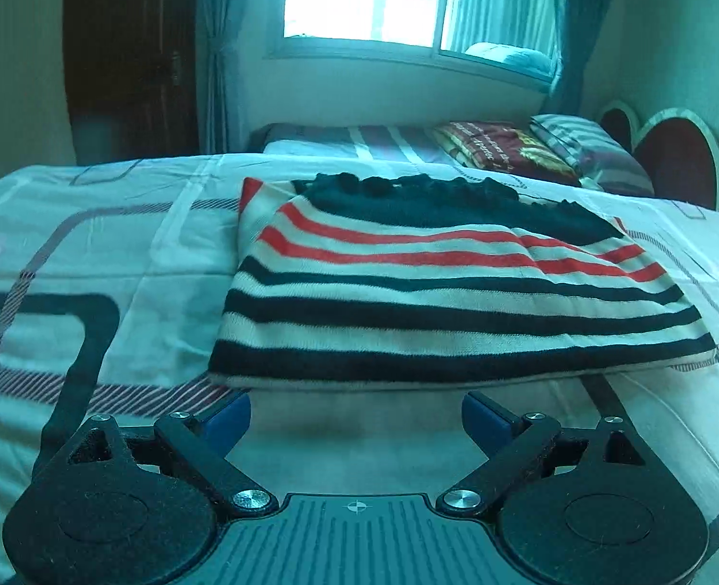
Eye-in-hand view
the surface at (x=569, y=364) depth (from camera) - 0.198 meters
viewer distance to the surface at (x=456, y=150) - 1.435 meters
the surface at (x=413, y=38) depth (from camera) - 1.579 meters
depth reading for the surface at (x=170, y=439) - 0.079 meters
